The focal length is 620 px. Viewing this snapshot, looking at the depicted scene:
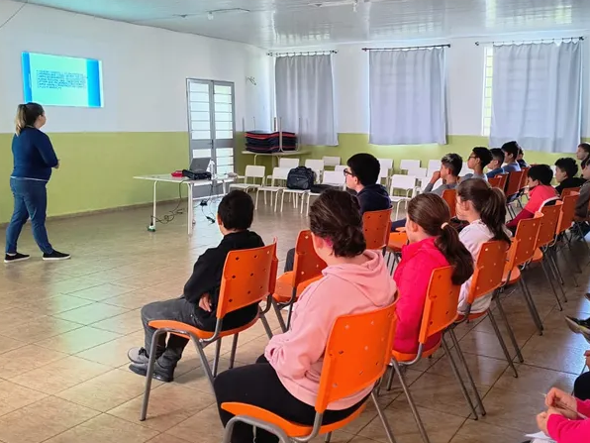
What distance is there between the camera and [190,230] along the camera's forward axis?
7.85m

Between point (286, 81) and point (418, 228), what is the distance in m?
9.59

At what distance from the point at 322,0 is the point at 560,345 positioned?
205 inches

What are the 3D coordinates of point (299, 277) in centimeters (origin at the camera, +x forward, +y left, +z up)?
(340, -3, -30)

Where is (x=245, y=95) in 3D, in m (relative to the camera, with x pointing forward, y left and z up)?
(11.95, 0.90, 2.37)

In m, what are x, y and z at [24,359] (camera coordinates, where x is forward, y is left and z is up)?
(3.82, 1.55, -0.79)

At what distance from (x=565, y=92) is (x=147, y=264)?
6.82 meters

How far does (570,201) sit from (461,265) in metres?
2.84

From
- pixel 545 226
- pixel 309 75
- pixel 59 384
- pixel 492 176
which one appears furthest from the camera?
pixel 309 75

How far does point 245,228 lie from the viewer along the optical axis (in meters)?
3.06

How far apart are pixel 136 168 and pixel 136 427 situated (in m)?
7.59

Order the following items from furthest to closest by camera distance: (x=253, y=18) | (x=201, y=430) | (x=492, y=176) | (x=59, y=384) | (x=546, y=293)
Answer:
(x=253, y=18) > (x=492, y=176) > (x=546, y=293) > (x=59, y=384) > (x=201, y=430)

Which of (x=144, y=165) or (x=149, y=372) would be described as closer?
(x=149, y=372)

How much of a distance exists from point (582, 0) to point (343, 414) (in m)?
6.69

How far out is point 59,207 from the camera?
9.06 m

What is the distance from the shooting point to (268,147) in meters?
11.5

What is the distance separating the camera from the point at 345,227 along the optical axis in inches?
83.8

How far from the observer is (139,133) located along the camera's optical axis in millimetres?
10070

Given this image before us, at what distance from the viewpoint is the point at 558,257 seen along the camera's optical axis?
20.9 feet

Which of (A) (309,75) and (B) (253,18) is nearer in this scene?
(B) (253,18)

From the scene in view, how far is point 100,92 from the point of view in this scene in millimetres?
9412

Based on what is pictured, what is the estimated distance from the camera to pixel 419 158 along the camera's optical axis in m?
10.9
